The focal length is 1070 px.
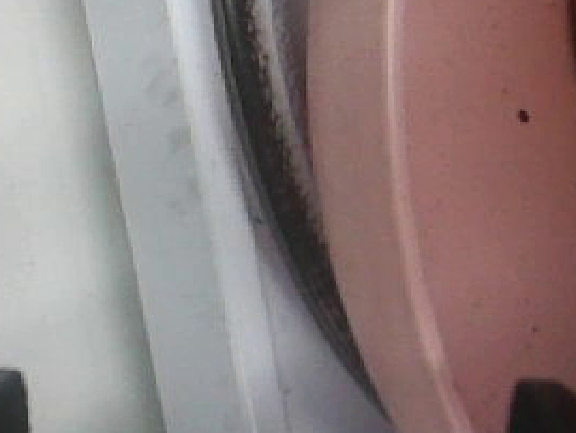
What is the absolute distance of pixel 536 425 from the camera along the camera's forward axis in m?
0.113

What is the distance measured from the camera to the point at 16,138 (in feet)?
0.599

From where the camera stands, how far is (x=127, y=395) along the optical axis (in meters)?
0.198

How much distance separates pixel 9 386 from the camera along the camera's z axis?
0.111 meters

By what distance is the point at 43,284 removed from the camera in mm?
187

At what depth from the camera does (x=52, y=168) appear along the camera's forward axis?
7.36 inches

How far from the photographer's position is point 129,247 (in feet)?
0.647

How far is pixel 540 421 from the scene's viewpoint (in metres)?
0.112
